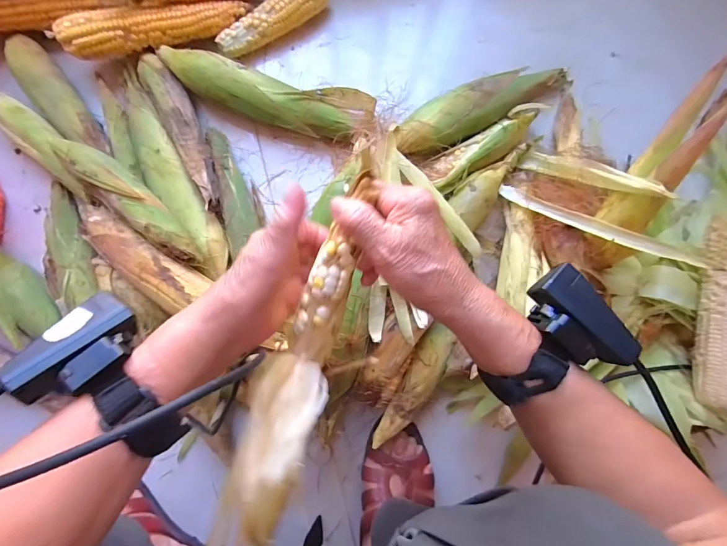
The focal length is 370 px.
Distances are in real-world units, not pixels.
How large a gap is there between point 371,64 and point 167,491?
104.2 cm

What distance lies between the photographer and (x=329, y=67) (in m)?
0.99

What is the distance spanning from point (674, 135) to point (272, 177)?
0.43m

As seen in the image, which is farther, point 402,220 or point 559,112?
point 559,112

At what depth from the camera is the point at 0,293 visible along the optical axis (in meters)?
0.42

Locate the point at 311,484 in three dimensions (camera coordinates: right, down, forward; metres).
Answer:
(-0.068, 0.274, 0.475)

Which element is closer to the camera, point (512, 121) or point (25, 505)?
point (25, 505)

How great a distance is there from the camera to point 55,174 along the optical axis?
43.2 cm

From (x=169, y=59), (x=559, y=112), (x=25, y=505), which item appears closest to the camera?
(x=25, y=505)

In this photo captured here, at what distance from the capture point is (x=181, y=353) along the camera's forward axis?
0.23 metres

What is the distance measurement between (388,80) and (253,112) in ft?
2.35

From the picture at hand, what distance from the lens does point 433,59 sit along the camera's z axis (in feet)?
3.22

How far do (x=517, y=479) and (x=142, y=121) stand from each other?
25.14 inches

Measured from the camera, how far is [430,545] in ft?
0.53

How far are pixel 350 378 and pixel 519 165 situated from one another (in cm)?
33.6

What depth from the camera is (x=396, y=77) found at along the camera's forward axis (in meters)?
1.03

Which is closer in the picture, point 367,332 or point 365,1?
point 367,332

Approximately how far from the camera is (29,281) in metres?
0.43

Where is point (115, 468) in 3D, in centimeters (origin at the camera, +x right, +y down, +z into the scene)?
(-13.8, 10.9, 20.4)

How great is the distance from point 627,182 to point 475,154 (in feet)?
0.53

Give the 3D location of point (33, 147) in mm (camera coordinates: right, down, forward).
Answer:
(-387, -147, 429)

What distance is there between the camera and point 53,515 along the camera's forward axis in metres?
0.18

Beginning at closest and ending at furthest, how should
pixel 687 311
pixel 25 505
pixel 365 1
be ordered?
pixel 25 505 < pixel 687 311 < pixel 365 1
